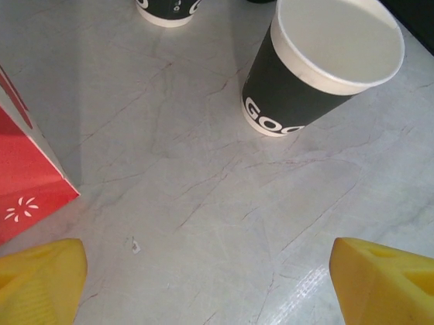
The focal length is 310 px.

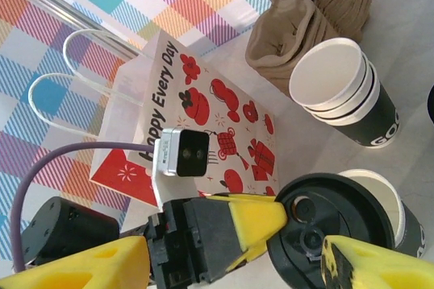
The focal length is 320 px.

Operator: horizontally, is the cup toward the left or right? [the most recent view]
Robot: Right
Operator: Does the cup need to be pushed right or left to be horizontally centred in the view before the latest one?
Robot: Left
